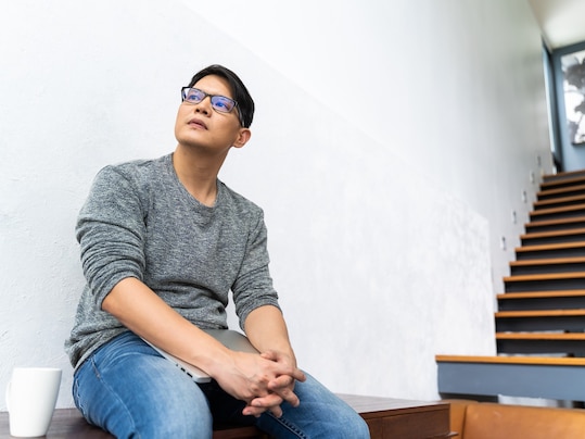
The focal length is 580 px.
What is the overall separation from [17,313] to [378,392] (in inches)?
66.2

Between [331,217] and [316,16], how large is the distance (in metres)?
0.85

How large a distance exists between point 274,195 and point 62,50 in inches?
33.9

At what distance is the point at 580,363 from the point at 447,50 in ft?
7.53

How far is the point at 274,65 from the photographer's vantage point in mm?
2145

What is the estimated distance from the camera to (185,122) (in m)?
1.20

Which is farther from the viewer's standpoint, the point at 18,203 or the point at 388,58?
the point at 388,58

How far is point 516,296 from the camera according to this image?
14.7 feet

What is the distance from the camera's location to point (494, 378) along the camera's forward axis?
9.88ft

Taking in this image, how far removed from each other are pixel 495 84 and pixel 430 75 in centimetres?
195

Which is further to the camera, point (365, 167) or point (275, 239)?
point (365, 167)

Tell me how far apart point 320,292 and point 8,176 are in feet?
4.11

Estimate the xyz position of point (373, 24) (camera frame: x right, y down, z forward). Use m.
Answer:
(0.42, -1.00, 2.95)

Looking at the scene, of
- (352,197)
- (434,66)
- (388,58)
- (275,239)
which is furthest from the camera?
(434,66)

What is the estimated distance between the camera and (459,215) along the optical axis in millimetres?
3624

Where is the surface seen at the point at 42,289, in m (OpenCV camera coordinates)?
(-0.54, 0.15, 1.25)

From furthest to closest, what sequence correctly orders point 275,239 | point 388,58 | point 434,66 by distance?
point 434,66 → point 388,58 → point 275,239

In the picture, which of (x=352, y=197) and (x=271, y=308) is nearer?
(x=271, y=308)

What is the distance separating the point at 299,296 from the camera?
2.06 metres

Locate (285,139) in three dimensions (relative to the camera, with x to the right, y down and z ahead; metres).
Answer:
(-0.02, -0.29, 2.12)

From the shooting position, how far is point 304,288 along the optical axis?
6.91 feet

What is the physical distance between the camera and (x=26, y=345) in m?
1.21

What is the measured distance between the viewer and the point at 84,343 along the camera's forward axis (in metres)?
1.04
